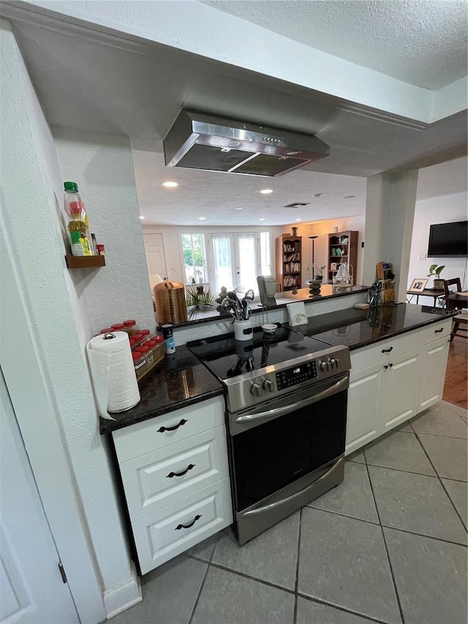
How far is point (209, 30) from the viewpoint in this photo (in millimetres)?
806

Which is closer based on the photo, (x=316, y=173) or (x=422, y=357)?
(x=422, y=357)

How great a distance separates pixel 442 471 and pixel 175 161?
2.43 meters

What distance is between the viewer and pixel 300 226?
7.86 metres

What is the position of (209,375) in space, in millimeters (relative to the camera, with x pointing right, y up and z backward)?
(-116, -302, -1205)

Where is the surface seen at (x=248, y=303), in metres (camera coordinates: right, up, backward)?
(0.09, 0.06, -1.61)

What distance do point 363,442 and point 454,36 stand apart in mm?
2050

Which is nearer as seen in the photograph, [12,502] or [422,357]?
[12,502]

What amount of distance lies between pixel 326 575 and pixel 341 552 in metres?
0.13

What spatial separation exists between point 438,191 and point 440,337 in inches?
135

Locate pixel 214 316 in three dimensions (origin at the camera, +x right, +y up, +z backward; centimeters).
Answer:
(-13, -3, -171)

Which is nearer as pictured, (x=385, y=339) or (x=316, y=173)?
(x=385, y=339)

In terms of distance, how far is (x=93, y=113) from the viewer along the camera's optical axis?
3.54 feet

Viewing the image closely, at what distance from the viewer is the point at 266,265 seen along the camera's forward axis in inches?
315

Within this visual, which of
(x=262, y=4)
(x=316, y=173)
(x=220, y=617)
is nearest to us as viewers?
(x=262, y=4)

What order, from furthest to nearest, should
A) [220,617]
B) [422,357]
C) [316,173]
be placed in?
[316,173] > [422,357] > [220,617]

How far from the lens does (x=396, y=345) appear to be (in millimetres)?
1661

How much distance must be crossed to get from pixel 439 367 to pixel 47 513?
254cm

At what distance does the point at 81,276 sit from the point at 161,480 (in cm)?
99

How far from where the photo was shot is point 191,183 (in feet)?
8.82

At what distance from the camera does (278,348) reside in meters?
1.47

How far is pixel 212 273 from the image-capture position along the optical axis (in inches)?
288

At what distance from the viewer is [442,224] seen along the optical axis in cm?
455
